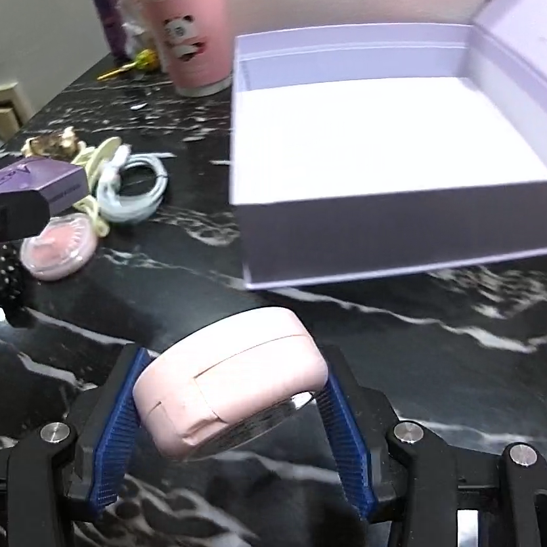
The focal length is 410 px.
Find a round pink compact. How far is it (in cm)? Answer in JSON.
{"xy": [231, 382], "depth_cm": 7.8}
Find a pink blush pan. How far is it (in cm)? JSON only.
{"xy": [60, 244], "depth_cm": 24.6}
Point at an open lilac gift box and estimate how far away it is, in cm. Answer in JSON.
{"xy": [379, 139], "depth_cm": 27.2}
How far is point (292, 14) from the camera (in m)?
0.334
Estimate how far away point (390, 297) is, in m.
0.190
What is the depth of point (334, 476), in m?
0.140
